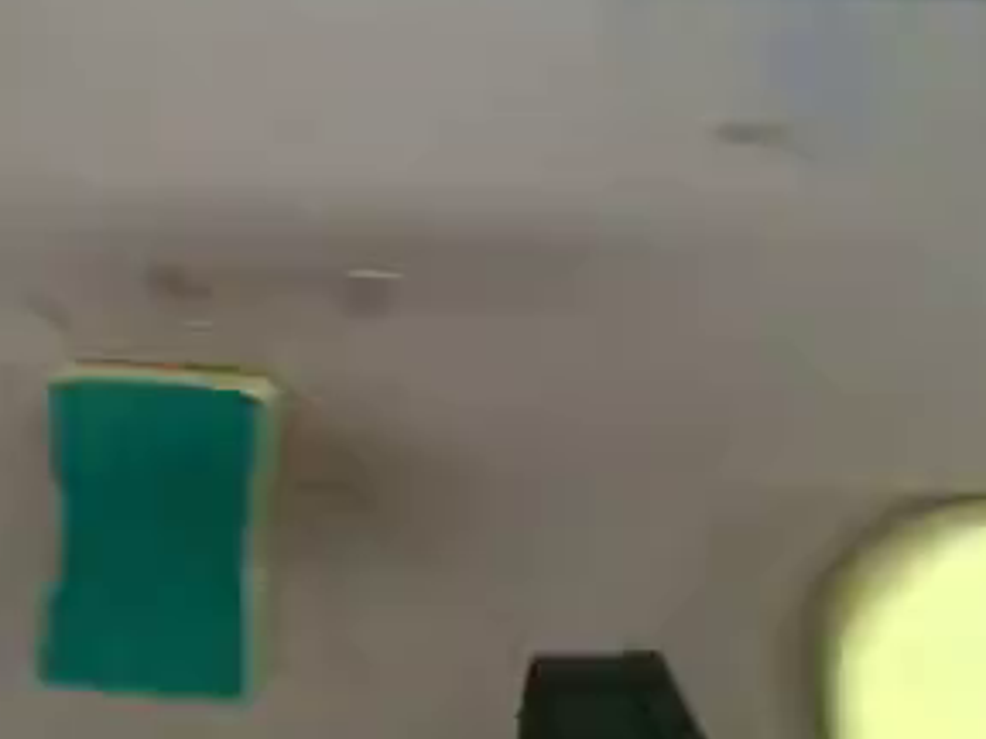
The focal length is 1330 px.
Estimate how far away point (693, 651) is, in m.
0.442
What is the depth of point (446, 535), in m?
0.439
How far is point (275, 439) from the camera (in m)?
0.430
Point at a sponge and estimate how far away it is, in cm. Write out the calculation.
Position in the image: (166, 449)
Opposite edges: (147, 691), (168, 367)
Apparent span = √((168 − 147)² + (691 − 367)²) = 325 px
Physical span ≈ 10.3 cm
Distance = focal length × physical span / apparent span = 1330 × 10.3 / 325 = 42.2 cm
